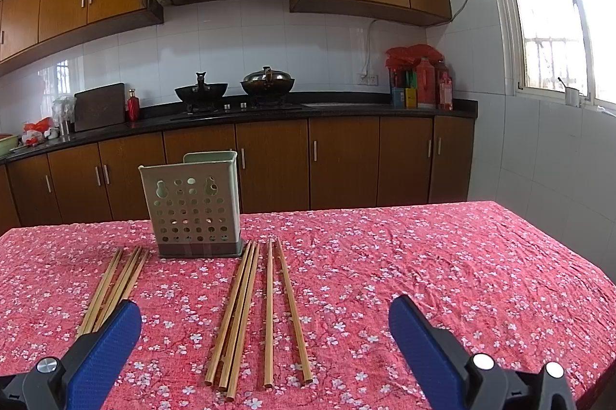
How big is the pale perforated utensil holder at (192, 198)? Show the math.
Real size ≈ 15.2 cm
Opposite edges: (187, 154), (194, 256)
Apparent size = √((194 − 187)² + (256 − 154)²) = 102 px
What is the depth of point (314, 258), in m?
0.413
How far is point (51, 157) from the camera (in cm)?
137.9
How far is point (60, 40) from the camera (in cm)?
138.9
